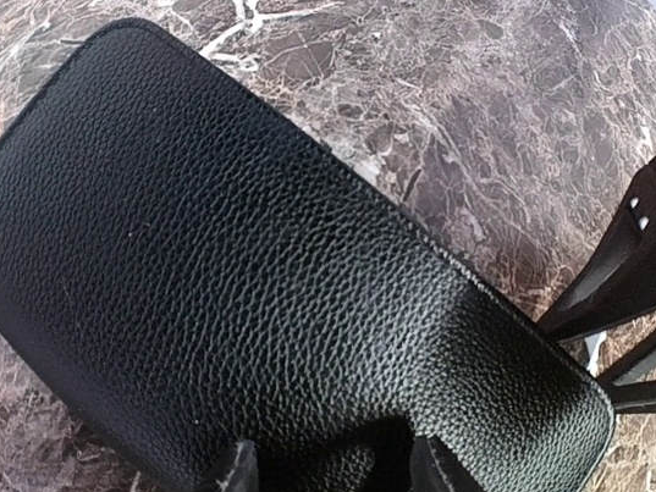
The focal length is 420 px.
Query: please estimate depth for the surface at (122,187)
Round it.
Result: Around 10 centimeters.
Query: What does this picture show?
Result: A black case with a grained, leather-like surface lies on a brown marble-patterned surface, with dark gripper fingers at the bottom edge.
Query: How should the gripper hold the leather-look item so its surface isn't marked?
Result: Gently, without scraping it
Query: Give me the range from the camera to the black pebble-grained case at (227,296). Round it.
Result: Around 10 centimeters.
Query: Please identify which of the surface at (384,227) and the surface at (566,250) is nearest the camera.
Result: The surface at (384,227).
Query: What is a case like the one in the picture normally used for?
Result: It is used to hold and protect things kept inside it.
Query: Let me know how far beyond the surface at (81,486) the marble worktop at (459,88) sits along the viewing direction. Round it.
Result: Around 8 centimeters.
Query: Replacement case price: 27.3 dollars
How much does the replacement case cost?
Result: 27.3 dollars
